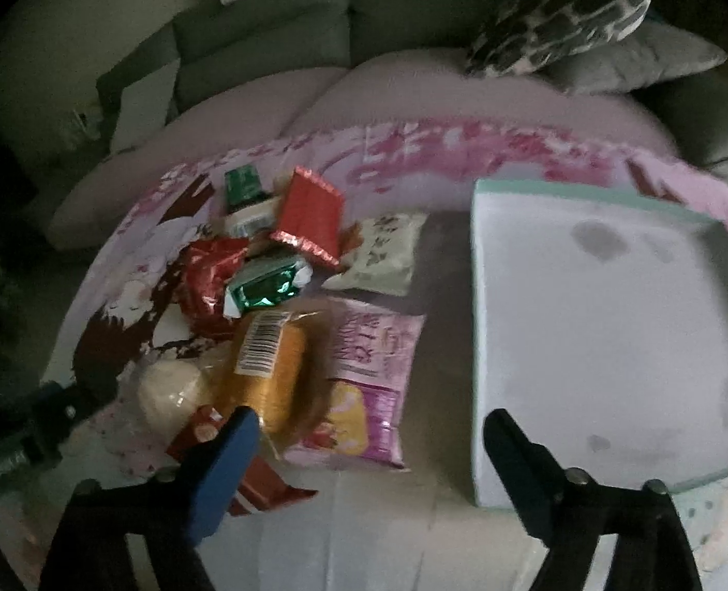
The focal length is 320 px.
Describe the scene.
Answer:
A group of small wrapped packets lies on a table with a pink floral cover, next to an empty white tray with a pale green rim. Dark gripper fingers reach in from the bottom edge. A sofa with cushions is in the background.
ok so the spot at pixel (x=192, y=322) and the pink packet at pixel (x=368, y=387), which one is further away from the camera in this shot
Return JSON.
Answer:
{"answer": "spot at pixel (x=192, y=322)"}
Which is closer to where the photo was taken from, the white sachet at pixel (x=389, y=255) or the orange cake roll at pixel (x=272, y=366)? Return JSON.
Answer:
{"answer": "orange cake roll"}
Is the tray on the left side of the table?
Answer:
No, the tray is on the right side.
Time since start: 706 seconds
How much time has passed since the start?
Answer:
706 seconds
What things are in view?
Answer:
Wrapped packets, a white tray, a table, a sofa, cushions, gripper fingers
